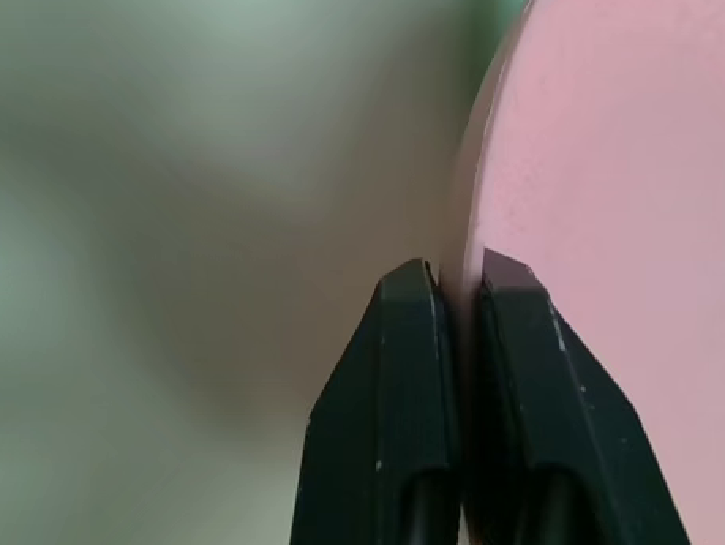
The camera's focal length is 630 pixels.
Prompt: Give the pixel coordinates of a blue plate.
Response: I can't spot any blue plate.

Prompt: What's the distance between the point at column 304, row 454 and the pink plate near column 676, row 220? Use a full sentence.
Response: From the point at column 304, row 454 to the pink plate near column 676, row 220 it is 12.6 cm.

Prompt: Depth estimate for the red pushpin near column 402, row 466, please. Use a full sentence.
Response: I don't see any red pushpin in this image.

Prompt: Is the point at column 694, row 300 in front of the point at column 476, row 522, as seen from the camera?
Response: No.

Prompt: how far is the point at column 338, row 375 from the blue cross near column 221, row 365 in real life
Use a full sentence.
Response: I don't see the blue cross anywhere in the frame.

